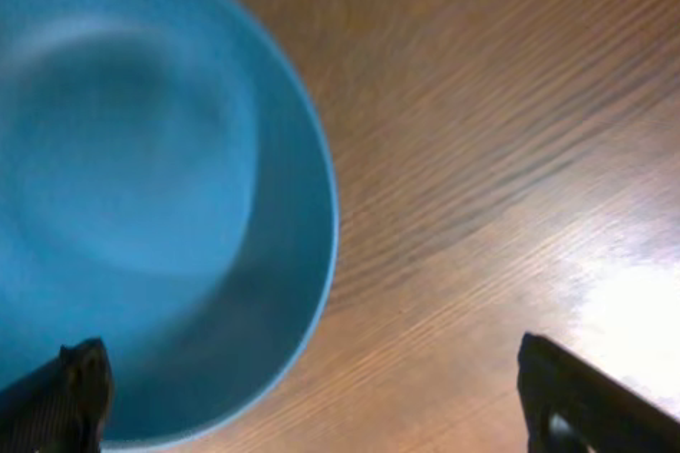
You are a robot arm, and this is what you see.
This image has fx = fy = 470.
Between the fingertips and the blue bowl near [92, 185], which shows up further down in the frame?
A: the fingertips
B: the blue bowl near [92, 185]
A: the fingertips

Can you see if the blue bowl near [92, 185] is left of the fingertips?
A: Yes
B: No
A: Yes

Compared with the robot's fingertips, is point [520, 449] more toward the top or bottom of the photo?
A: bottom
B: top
A: bottom

